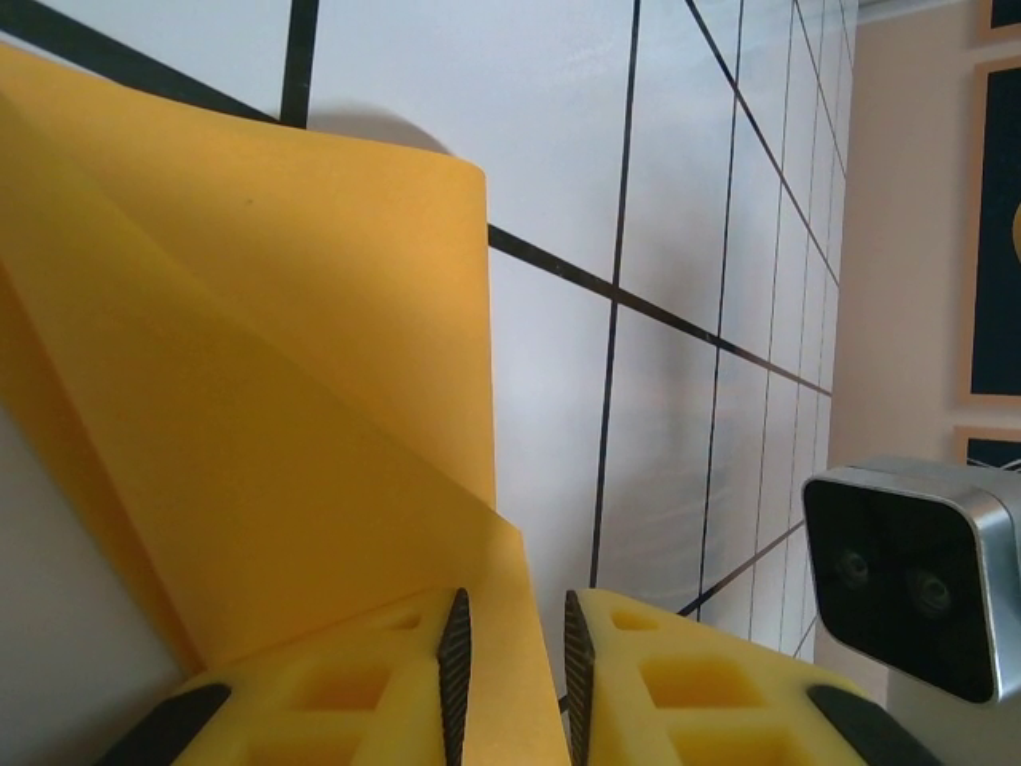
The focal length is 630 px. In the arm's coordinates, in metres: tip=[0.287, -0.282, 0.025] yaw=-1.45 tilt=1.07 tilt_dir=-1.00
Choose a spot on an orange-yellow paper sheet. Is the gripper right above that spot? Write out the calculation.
Orange-yellow paper sheet: at (246, 304)
Spot straight below the gripper: (479, 606)
Offset right in the image ≈ -0.034 m
Offset up in the image ≈ 0.044 m
Image right, in the arm's axes = (cos(yaw), sin(yaw)) = (cos(-1.45), sin(-1.45)) = (0.121, -0.993)
Image up, in the arm's axes = (-sin(yaw), cos(yaw)) = (0.993, 0.121)
Move = offset right * image right + offset up * image up = -0.034 * (0.121, -0.993) + 0.044 * (0.993, 0.121) = (0.040, 0.039) m
New position = tip + move = (0.287, -0.282) + (0.040, 0.039) = (0.327, -0.243) m
Length of the move = sqrt(0.040^2 + 0.039^2) = 0.056 m
Lined up (within 0.02 m)? 0.056 >= 0.02, so no
